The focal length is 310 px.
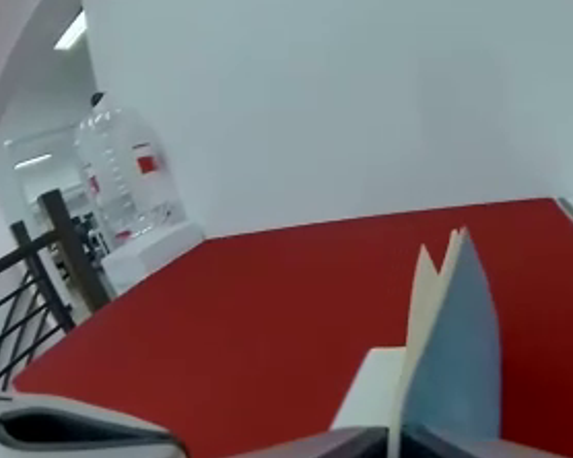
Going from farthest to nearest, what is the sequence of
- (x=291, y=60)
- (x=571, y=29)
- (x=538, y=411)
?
(x=291, y=60), (x=571, y=29), (x=538, y=411)

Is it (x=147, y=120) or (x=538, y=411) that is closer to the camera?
(x=538, y=411)

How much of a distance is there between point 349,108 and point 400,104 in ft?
0.451

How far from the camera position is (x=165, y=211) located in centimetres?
122.7

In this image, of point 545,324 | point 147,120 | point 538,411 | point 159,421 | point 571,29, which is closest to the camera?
point 538,411

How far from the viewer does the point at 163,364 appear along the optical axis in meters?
0.490

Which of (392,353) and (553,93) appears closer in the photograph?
(392,353)

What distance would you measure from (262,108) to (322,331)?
725 mm

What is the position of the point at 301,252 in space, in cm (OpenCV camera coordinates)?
(3.6, 5.6, 75.8)

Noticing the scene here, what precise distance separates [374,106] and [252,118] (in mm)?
375

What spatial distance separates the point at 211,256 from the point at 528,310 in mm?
881

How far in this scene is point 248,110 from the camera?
37.88 inches

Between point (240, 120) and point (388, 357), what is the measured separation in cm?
86.8

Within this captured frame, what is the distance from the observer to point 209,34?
95.0cm

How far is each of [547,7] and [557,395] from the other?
31.62 inches

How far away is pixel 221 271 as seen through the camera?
32.71 inches

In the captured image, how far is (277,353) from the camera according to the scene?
40.9 cm

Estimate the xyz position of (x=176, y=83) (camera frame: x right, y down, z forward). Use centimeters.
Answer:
(-39.0, -49.0, 107.6)

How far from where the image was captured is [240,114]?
98.2 centimetres

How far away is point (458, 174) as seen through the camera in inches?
27.77

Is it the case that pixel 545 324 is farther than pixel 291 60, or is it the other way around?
pixel 291 60

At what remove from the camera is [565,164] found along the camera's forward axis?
54.9 centimetres

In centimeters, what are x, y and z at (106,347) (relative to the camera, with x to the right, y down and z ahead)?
(-39.1, 23.1, 63.2)
